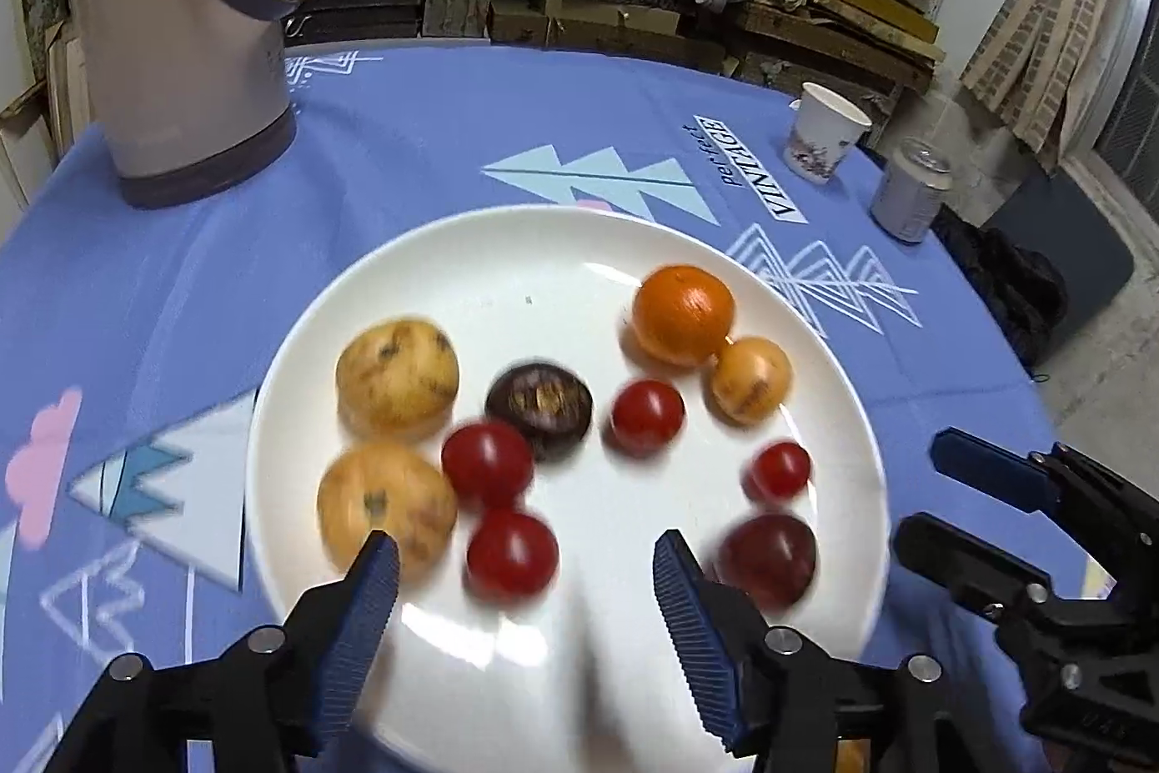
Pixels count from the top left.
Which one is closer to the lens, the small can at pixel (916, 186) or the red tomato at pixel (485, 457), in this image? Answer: the red tomato
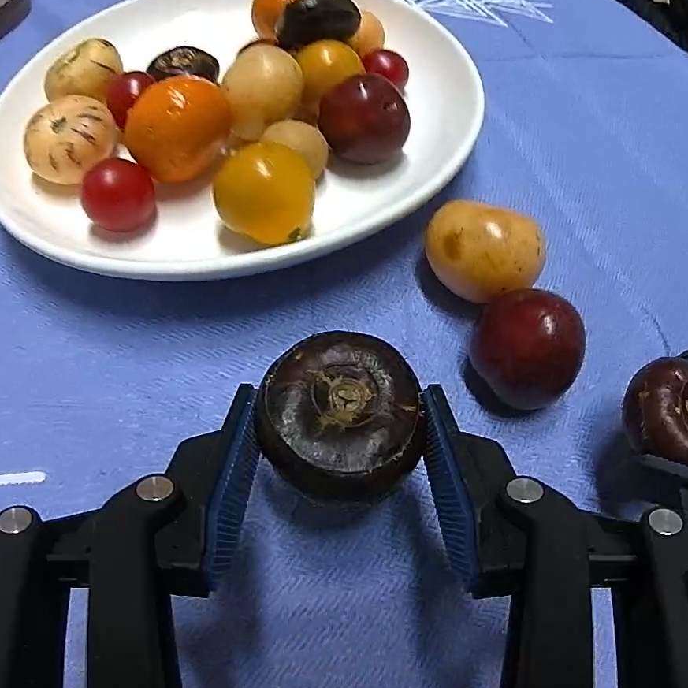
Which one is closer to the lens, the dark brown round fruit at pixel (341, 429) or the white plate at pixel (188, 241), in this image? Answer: the dark brown round fruit
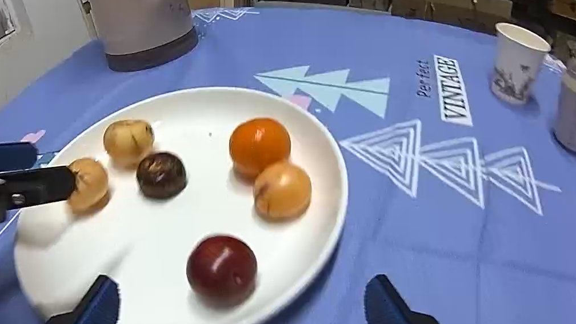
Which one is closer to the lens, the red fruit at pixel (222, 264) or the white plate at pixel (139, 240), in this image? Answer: the red fruit
